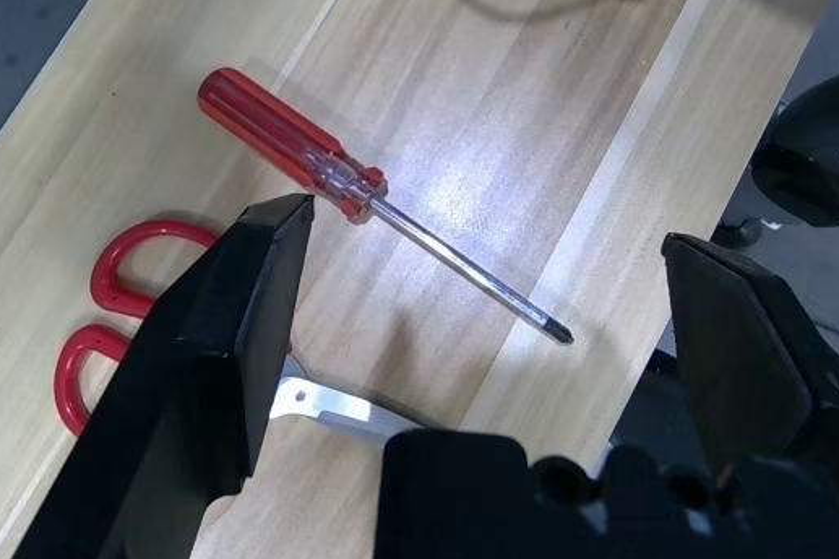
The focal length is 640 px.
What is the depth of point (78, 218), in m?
0.290
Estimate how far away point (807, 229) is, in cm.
79.7
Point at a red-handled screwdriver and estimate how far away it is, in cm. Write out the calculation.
Position in the image: (301, 148)
Endpoints: (203, 80), (570, 343)
Span in pixels = sqrt((570 - 203)**2 + (343 - 80)**2) = 452 px
Actual span ~ 18.7 cm
Depth = focal length * actual span / span in pixels = 640 * 18.7 / 452 = 26.5 cm
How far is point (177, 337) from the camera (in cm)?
8.2
